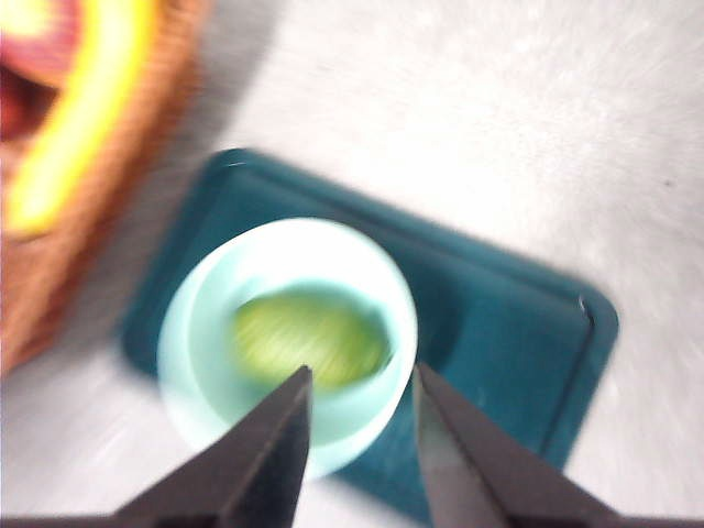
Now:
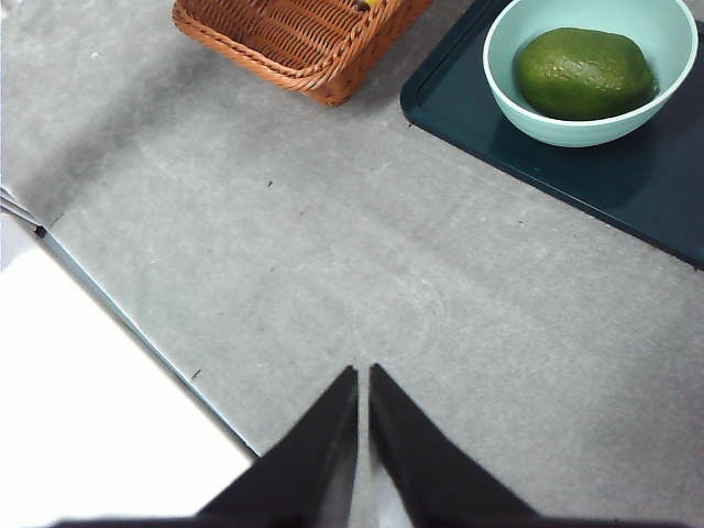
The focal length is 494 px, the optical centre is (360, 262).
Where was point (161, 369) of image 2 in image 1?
out of view
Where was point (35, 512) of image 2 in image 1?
out of view
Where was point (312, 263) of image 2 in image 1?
out of view
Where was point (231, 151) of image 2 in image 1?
out of view
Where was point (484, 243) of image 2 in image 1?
out of view
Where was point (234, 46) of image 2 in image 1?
out of view
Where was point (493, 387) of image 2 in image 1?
out of view
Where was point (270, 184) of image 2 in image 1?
out of view
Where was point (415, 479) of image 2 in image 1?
on the gripper
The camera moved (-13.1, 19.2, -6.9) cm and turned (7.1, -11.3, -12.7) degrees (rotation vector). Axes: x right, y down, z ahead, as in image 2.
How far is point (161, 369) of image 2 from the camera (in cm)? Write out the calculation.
Match in image 1: out of view, so can't triangulate
Depth ≈ 36.7 cm
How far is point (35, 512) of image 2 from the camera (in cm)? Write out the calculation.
Match in image 1: out of view, so can't triangulate
Depth ≈ 34.7 cm
